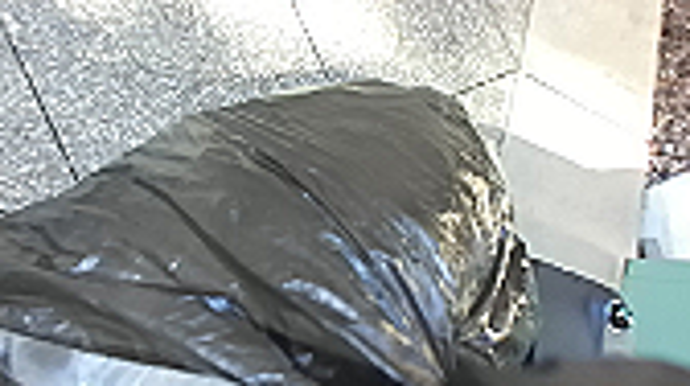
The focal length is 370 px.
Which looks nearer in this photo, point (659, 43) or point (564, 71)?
point (564, 71)

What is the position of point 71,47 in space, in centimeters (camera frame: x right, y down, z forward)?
(-52.0, -27.8, 70.9)

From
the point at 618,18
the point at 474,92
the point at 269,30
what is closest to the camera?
the point at 269,30

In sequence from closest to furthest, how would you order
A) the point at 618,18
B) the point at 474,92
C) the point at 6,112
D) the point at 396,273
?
the point at 396,273 < the point at 6,112 < the point at 474,92 < the point at 618,18

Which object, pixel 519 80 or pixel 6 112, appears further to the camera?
pixel 519 80

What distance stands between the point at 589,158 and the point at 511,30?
0.453 m

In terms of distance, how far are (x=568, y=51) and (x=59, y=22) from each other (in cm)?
134.1

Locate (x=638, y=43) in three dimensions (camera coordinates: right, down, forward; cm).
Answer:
(103.8, -53.1, 131.7)

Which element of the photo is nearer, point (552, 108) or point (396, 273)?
point (396, 273)

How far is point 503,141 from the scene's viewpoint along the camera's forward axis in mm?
1031

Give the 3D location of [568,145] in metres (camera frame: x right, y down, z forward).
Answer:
(0.668, -0.141, 1.113)

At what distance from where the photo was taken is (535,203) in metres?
1.039

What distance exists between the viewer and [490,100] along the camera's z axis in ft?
3.409

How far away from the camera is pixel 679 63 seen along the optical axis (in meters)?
1.459

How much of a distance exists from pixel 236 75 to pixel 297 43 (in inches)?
6.73

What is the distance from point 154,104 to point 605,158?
4.152ft

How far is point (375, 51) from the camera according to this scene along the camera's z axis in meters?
0.939

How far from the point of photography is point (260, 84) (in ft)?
2.707

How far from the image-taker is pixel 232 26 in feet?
2.710

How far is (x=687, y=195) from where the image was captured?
3.981 feet

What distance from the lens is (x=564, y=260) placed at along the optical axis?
104.6 cm

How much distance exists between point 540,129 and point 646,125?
50.0 centimetres

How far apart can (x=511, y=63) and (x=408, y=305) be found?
3.739 feet
